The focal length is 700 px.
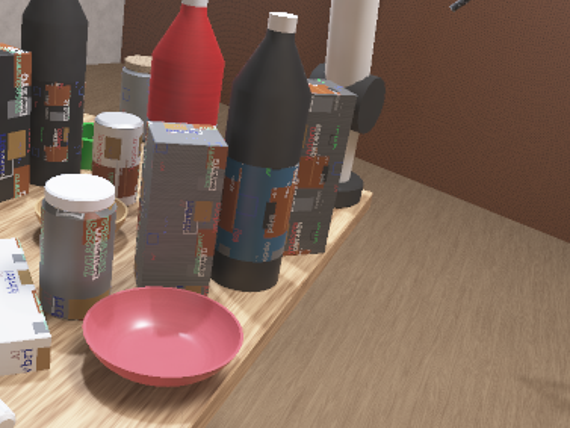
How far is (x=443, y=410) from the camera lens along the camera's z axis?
5.923 ft

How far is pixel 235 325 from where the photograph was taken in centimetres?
68.8

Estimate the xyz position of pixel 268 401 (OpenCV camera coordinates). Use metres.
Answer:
(-0.041, 0.458, 1.716)

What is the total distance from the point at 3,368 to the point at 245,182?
1.017ft

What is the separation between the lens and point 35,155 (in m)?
0.976

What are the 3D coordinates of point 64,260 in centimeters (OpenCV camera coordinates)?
(-21.4, 4.5, 67.1)

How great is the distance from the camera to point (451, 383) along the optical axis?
6.304ft

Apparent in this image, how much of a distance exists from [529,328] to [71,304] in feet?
6.184

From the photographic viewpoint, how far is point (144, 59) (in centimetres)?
121.8

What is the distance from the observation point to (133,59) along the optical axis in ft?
3.956

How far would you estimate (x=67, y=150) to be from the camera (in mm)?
987

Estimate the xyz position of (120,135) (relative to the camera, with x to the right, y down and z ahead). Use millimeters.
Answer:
(-219, -105, 923)

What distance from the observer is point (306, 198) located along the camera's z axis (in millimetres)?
895

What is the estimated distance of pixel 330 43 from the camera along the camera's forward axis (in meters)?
1.025
